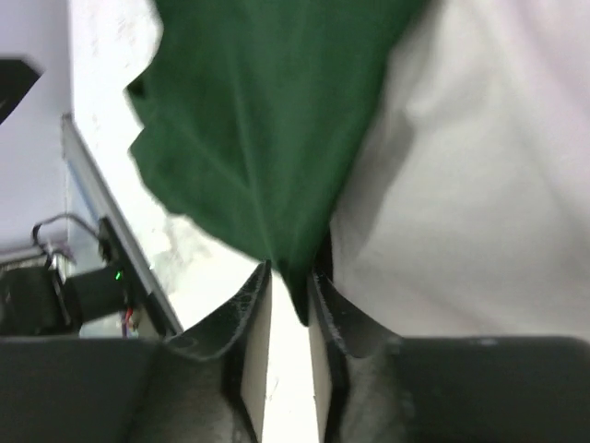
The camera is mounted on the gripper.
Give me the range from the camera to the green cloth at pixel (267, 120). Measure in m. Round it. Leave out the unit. 0.17
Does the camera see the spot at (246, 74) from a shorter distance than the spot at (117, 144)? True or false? true
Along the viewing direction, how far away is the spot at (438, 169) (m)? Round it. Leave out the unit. 0.13
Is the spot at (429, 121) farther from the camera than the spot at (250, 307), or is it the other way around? spot at (429, 121)
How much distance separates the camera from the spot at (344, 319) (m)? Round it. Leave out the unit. 0.09
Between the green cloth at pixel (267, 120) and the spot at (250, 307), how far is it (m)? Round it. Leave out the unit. 0.10
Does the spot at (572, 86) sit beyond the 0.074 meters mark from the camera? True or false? true
